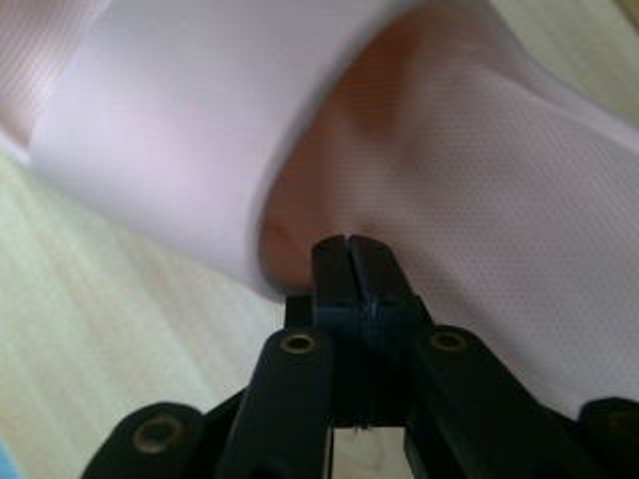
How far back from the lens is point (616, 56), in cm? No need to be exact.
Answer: The depth is 15cm.
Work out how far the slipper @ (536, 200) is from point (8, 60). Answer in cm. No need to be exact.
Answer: It's about 19cm.
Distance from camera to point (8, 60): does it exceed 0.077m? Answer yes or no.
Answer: yes
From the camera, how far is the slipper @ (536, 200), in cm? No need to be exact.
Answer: Close to 14cm.
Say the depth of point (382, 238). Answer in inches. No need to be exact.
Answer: 6in or so.
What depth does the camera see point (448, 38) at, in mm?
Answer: It's about 143mm away.
